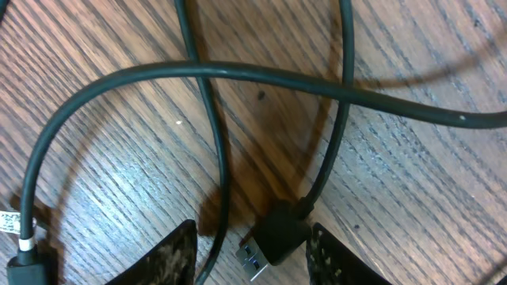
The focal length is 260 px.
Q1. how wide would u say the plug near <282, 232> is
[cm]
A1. 1.4

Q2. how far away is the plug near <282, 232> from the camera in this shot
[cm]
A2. 8.9

